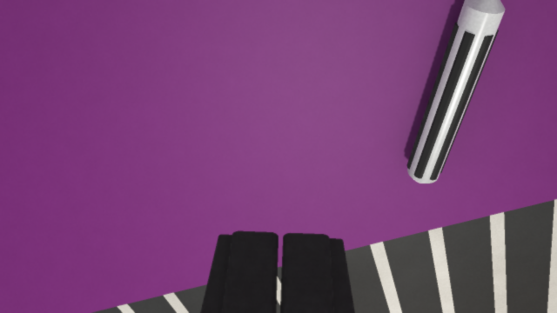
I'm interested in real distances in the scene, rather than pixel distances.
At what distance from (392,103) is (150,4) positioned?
89 millimetres

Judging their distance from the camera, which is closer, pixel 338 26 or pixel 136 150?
pixel 338 26

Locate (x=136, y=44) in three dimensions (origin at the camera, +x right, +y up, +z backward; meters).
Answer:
(-0.046, 0.036, -0.166)

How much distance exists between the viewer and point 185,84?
0.579ft

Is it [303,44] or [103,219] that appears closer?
[303,44]

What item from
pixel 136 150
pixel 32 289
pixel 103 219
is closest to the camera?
pixel 136 150

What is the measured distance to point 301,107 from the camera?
0.183 metres

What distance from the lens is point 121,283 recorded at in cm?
25.0

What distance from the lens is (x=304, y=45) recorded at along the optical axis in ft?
0.549

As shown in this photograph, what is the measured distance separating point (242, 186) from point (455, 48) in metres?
0.097

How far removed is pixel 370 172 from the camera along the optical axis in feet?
0.671

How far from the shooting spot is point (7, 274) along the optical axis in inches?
9.61

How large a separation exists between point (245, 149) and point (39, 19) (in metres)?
0.083

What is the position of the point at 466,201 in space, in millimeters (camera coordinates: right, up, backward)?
(79, -19, -216)

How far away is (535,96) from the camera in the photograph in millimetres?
182

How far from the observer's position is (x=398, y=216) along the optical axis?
0.727 ft

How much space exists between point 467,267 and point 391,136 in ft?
0.314

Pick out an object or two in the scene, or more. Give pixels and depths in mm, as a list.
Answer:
- screwdriver (454, 87): 164 mm
